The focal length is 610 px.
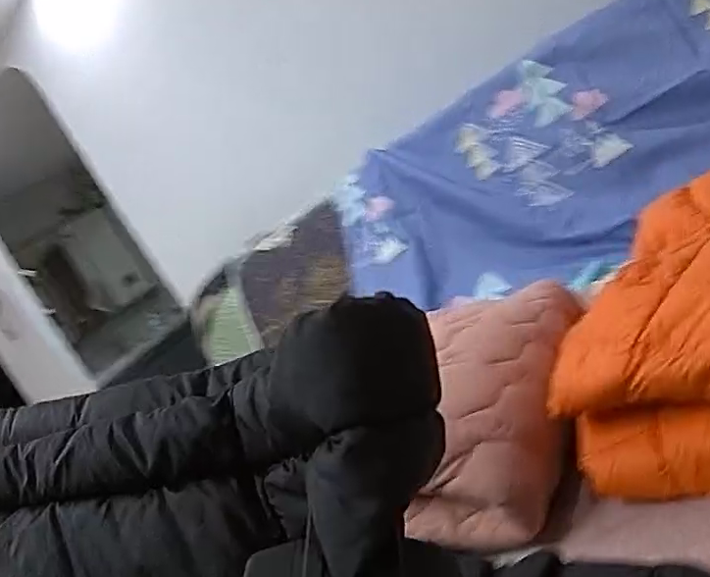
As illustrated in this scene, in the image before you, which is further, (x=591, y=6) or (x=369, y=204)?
(x=369, y=204)

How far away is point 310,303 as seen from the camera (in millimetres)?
1685

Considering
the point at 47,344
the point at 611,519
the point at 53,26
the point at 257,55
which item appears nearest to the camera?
the point at 611,519

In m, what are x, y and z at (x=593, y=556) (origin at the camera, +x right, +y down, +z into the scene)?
(0.155, 0.169, 0.339)

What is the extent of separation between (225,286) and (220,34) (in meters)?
0.807

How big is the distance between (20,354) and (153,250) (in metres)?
1.827

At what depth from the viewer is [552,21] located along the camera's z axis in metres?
1.254

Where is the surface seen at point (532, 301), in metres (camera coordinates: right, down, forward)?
(0.162, 0.010, 0.534)

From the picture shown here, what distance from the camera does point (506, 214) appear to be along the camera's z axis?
50.47 inches

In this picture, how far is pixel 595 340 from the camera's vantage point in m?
0.373

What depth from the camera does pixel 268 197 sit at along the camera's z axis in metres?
1.884

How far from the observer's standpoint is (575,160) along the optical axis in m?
1.175

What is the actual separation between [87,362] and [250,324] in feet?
8.234

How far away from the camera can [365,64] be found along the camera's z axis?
1548mm

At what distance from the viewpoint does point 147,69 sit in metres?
1.944

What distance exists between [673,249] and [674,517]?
19.7 centimetres

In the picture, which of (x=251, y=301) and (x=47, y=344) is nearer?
(x=251, y=301)

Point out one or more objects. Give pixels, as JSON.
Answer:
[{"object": "jacket", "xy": [128, 493]}]
